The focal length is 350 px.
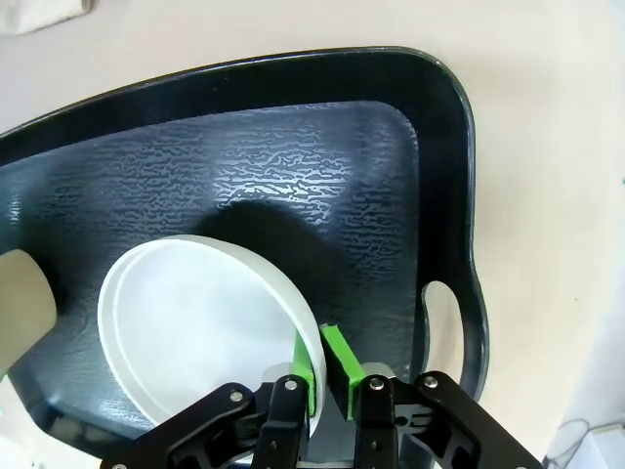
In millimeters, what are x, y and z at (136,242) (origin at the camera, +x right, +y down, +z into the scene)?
(-104, 0, 187)

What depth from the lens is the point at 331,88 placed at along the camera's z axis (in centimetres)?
14.1

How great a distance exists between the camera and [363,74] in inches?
5.17

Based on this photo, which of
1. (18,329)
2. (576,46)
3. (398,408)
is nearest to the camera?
(398,408)

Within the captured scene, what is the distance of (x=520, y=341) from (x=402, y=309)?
77 mm

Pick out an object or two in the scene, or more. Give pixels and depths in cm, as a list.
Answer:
- bowl (195, 333): 16.9 cm

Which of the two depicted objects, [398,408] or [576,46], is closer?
[398,408]

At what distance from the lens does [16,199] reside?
0.193 m

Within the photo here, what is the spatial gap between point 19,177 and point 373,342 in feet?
0.868

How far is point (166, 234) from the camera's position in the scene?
0.182m

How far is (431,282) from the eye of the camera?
0.164 m

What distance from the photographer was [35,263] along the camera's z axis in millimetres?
203

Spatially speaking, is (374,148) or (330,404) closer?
(374,148)

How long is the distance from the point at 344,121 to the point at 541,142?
0.316 ft

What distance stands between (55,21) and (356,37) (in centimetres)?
19.5

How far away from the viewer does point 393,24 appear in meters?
0.135

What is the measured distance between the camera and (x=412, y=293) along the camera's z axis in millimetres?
173

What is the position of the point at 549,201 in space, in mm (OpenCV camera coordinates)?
(116, -20, 150)
